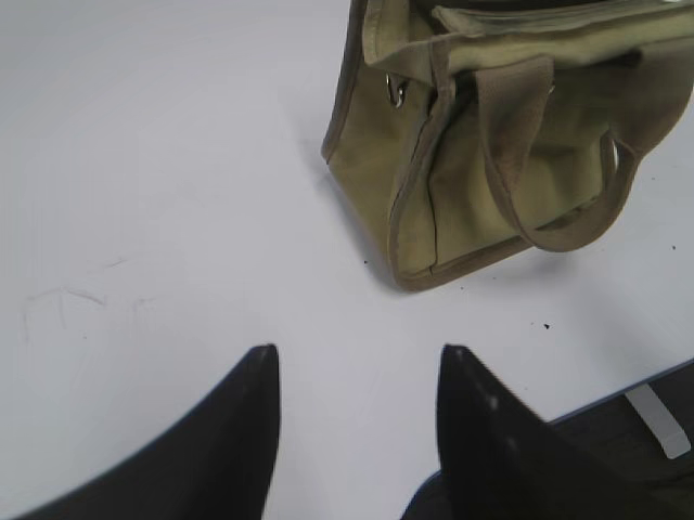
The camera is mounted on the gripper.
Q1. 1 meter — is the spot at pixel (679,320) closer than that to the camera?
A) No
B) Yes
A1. B

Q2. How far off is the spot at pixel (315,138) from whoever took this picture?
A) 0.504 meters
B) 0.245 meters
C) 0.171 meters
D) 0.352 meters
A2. A

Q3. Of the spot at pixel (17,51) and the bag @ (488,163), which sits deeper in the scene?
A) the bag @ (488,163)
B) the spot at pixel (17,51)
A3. B

